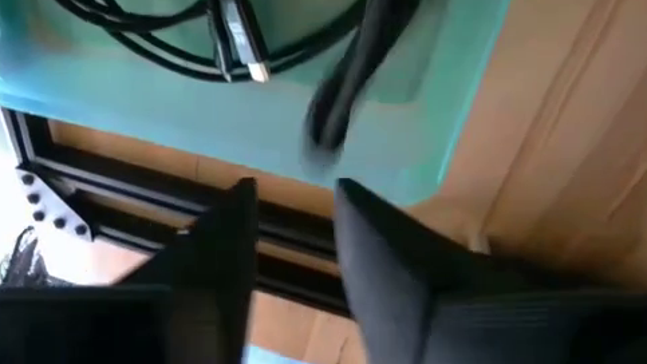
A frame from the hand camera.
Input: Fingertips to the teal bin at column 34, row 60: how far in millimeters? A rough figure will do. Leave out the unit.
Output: 224
